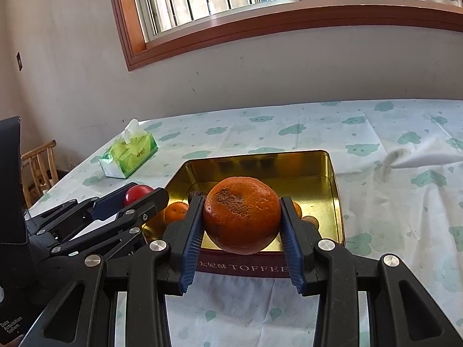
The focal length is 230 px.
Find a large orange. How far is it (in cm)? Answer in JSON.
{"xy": [242, 218], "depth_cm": 9.8}
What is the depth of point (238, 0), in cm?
83.6
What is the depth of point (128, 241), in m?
0.107
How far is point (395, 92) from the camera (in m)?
0.602
